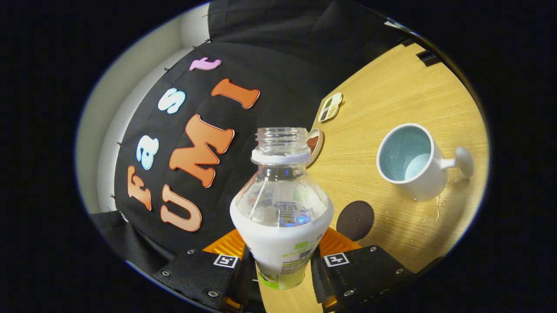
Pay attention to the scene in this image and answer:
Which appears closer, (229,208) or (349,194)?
(349,194)

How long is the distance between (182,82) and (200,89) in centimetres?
20.5

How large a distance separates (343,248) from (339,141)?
46.2cm

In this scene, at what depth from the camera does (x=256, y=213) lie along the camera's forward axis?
72 millimetres

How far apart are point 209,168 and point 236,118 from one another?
0.321 m

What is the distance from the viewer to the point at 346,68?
785 mm

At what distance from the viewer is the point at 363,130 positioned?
379 millimetres

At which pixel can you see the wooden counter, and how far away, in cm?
[391, 109], 27.6 cm

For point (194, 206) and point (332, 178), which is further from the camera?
point (194, 206)

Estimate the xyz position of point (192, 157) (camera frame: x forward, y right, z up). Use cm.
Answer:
(60.9, -44.1, 2.6)

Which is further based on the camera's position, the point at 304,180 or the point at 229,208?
the point at 229,208

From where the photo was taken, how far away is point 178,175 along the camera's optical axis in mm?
589

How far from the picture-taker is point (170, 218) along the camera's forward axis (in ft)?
1.835

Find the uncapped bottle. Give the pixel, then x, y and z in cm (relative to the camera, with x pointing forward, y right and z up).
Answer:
(282, 204), at (7.3, 0.0, -2.6)

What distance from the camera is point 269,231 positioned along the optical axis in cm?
6.5

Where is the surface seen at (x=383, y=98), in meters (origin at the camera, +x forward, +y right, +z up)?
(0.320, 0.318, 0.232)

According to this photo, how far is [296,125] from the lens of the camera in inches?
29.73

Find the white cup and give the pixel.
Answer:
(409, 161)

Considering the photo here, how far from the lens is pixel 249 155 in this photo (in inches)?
26.58

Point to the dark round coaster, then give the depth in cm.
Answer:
(354,220), 26.0 cm

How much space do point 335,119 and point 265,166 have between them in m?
0.602
